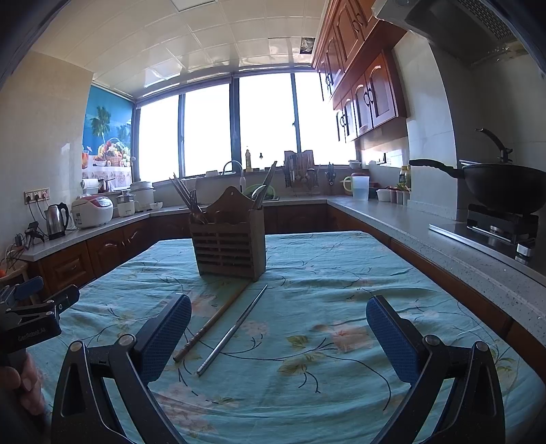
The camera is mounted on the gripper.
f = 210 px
Find the depth of point (220, 70).

1.76 metres.

Depth of point (235, 359) minus depth of point (163, 359)?

0.13 metres.

I want to know how far point (333, 200) is from the camera.

1.39 metres.

Find the depth of point (154, 164).

2.10 metres.

What's the depth of point (333, 93) in this frame?

1.40 metres.

What's the range from the camera to point (172, 120)?

1.98 metres.

